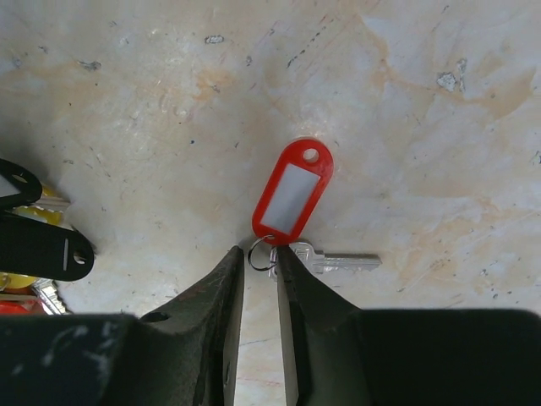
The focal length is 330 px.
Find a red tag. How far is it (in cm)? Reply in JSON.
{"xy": [301, 175], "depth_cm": 13.5}
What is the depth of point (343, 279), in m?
0.16
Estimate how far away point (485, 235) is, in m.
0.16
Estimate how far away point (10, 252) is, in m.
0.11
